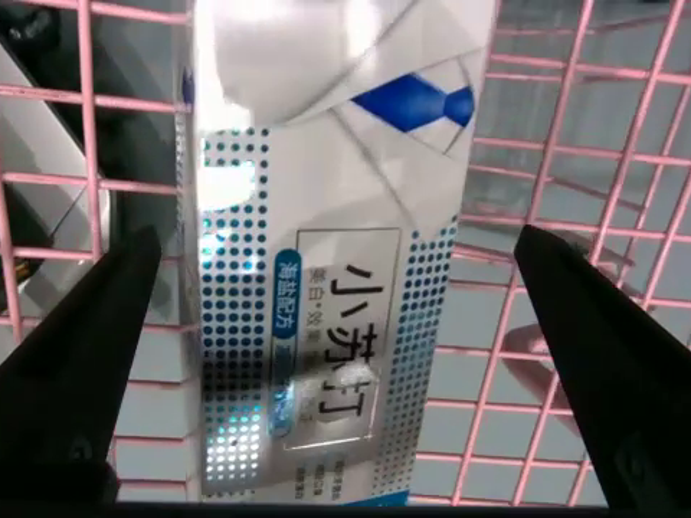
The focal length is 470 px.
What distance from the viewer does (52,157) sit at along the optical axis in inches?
18.83

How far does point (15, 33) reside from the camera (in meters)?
0.46

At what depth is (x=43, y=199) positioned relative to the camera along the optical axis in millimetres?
495

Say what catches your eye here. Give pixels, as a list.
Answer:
- glossy white-and-blue rectangular box [330,359]

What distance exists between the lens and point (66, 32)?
513mm

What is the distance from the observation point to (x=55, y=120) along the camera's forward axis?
0.47 m

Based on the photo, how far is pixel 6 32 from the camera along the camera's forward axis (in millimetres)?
458

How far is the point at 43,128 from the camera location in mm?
469
